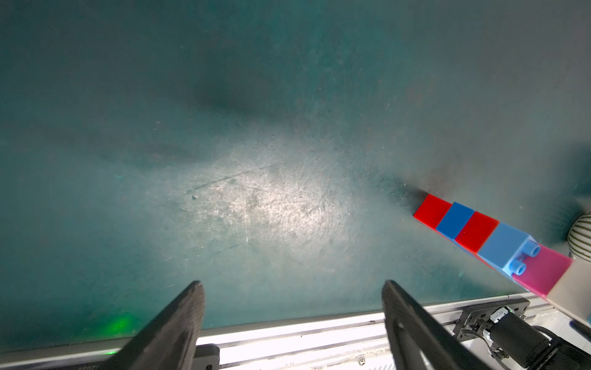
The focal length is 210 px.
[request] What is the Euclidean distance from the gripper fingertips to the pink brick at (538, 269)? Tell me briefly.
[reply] About 0.189 m straight-line.
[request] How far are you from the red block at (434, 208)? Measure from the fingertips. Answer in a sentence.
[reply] It's 0.203 m.
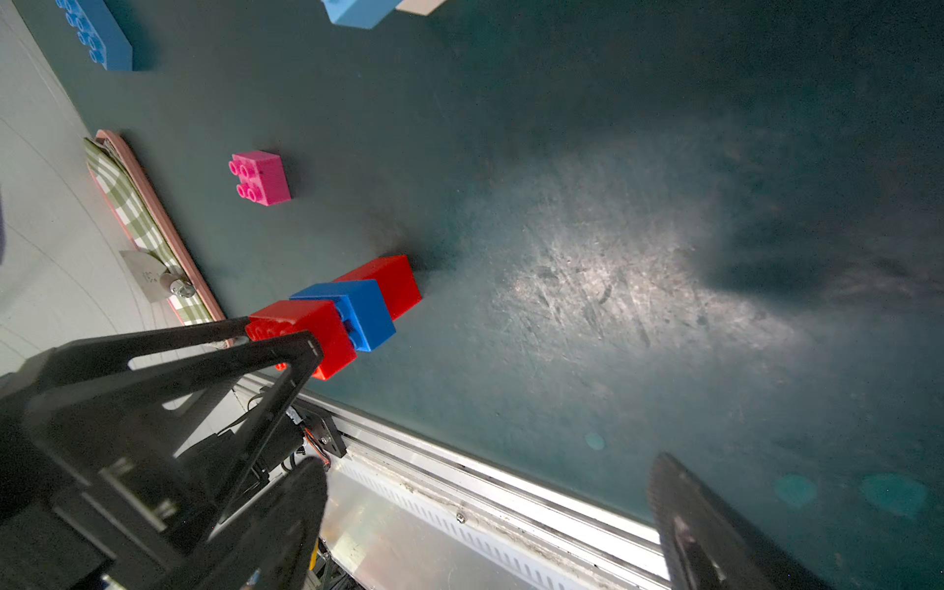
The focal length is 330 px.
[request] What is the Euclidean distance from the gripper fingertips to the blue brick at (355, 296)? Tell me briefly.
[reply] About 0.111 m straight-line.
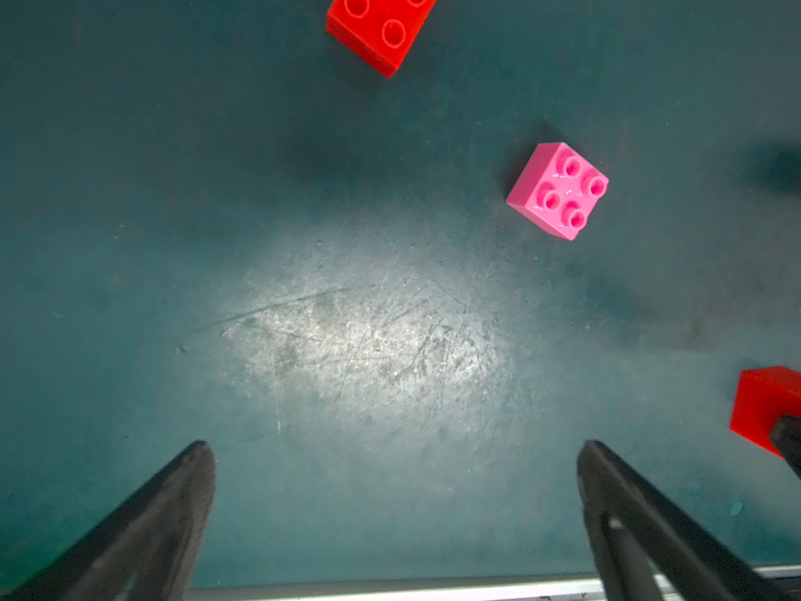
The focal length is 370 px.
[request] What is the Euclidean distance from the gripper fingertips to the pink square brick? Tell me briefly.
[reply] About 0.131 m straight-line.
